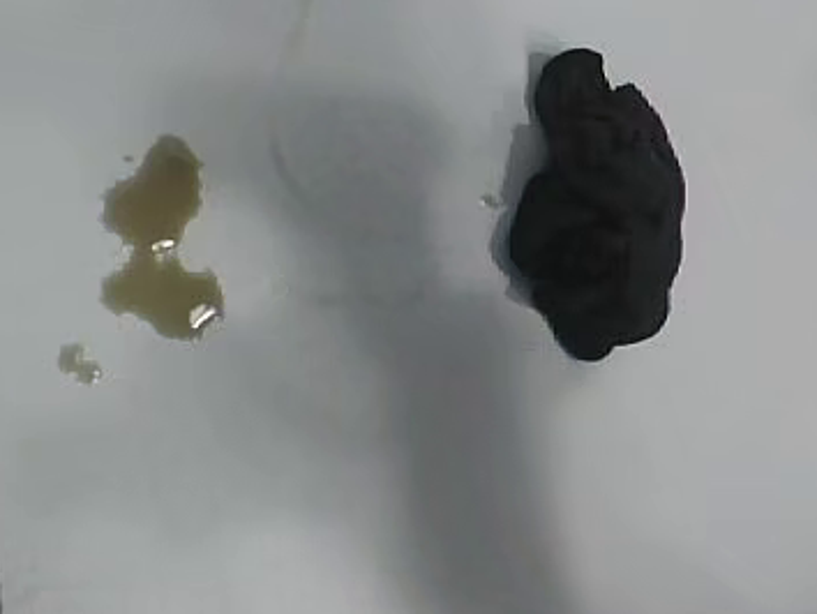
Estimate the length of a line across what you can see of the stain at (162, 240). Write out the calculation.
Real size ≈ 6.3 cm
Endpoints: (162, 137), (162, 333)
Apparent size = 333 - 137 = 196 px
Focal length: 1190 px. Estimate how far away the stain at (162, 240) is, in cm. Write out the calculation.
Depth = focal length * real size / apparent size = 1190 * 6.3 / 196 = 38.2 cm
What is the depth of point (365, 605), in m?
0.42
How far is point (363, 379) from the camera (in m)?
0.42
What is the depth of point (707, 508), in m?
0.53
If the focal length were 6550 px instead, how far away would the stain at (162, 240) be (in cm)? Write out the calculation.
Depth = focal length * real size / apparent size = 6550 * 6.3 / 196 = 210.5 cm
